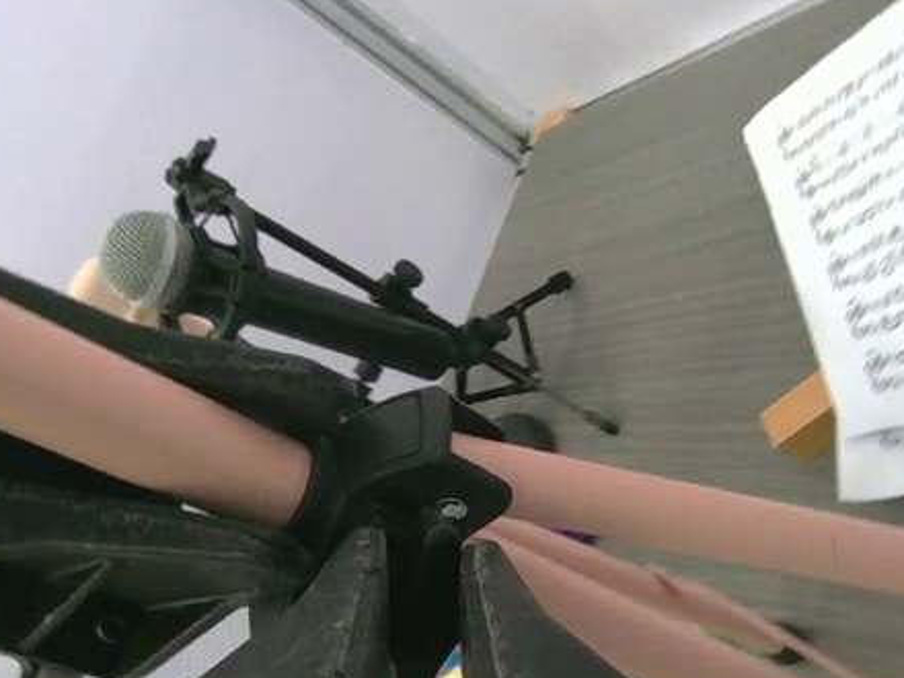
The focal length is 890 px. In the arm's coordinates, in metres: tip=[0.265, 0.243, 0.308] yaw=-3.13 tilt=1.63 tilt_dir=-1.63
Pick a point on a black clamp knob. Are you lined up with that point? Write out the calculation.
Black clamp knob: at (428, 485)
Going straight down, the gripper lands at: (423, 558)
Offset right in the image ≈ 0.008 m
Offset up in the image ≈ 0.008 m
Image right, in the arm's axes = (cos(yaw), sin(yaw)) = (cos(-3.13), sin(-3.13)) = (-1.000, -0.012)
Image up, in the arm's axes = (-sin(yaw), cos(yaw)) = (0.012, -1.000)
Move = offset right * image right + offset up * image up = 0.008 * (-1.000, -0.012) + 0.008 * (0.012, -1.000) = (-0.008, -0.008) m
New position = tip + move = (0.265, 0.243) + (-0.008, -0.008) = (0.257, 0.235) m
Length of the move = sqrt((-0.008)^2 + (-0.008)^2) = 0.011 m
Lined up (within 0.02 m)? 0.011 < 0.02, so yes
